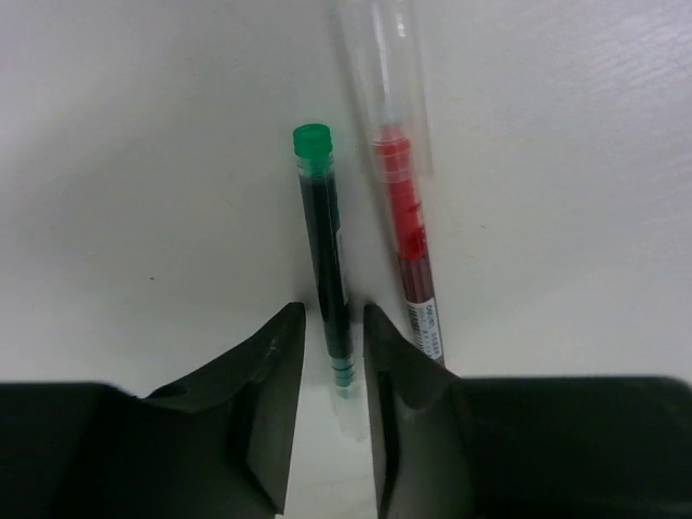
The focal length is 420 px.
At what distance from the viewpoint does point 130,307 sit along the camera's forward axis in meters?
0.164

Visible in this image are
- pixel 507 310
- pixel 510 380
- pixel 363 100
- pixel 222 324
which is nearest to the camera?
pixel 510 380

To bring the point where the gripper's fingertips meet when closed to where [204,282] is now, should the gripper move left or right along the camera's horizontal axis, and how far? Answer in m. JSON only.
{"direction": "left", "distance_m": 0.045}

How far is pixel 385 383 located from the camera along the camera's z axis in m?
0.080

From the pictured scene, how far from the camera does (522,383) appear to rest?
3.4 cm

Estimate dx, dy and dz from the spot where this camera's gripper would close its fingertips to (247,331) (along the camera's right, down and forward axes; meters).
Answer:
(-0.034, 0.009, 0.015)

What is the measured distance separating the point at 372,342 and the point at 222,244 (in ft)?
0.201

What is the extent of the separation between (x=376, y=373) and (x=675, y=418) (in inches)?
2.31

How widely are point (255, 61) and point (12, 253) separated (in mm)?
121

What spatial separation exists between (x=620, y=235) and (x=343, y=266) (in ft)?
0.262

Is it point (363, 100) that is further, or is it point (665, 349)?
point (665, 349)

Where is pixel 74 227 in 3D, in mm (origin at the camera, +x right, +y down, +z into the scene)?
(-92, -13, 139)

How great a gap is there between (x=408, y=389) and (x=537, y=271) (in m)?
0.076

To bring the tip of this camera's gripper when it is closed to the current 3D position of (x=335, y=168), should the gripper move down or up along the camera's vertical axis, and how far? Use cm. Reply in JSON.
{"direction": "up", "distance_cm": 4.3}

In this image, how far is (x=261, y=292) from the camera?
14.9cm

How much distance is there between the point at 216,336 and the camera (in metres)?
0.170

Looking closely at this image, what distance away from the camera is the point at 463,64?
0.094 meters

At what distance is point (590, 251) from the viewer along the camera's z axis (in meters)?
0.123

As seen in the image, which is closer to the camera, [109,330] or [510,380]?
[510,380]

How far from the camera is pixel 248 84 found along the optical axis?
0.102 metres

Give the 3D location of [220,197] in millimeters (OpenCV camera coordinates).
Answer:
(-38, -20, 125)

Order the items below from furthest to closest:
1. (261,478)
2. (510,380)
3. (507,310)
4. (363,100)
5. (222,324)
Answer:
1. (222,324)
2. (507,310)
3. (363,100)
4. (261,478)
5. (510,380)

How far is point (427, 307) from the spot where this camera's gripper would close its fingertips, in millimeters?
34

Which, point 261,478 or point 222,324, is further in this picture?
point 222,324

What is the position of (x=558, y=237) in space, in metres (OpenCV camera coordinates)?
(0.060, -0.008, 0.121)

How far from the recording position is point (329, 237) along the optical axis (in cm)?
12.1
